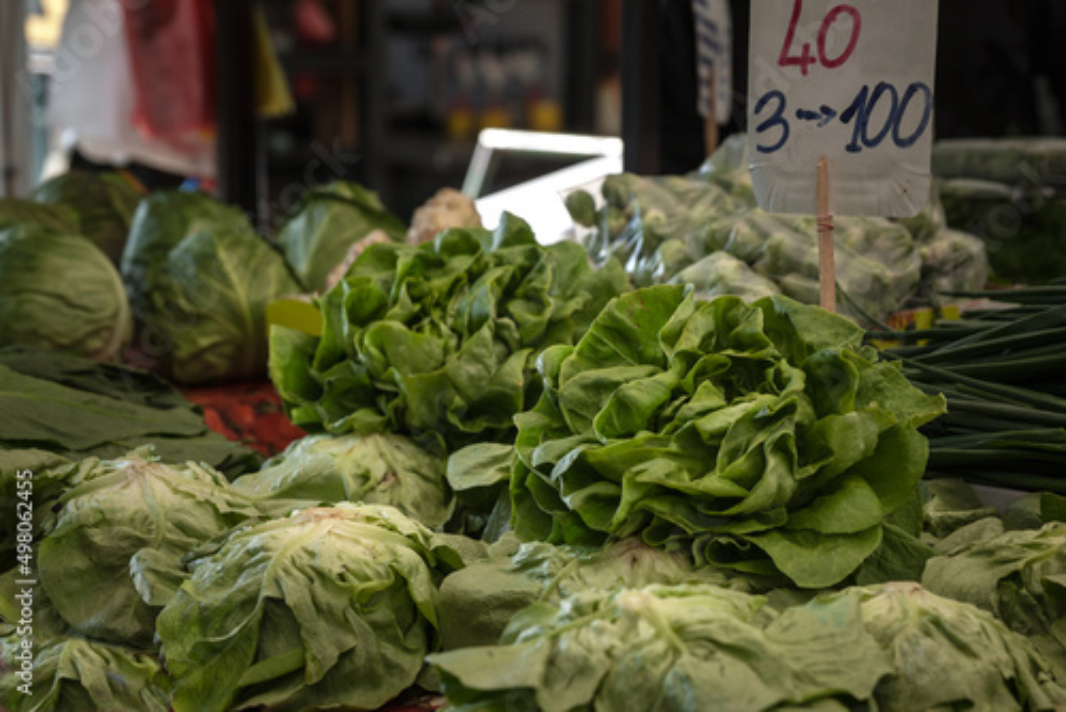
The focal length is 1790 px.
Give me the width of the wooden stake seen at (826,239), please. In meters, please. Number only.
0.01
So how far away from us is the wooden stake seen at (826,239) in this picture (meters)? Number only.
1.28
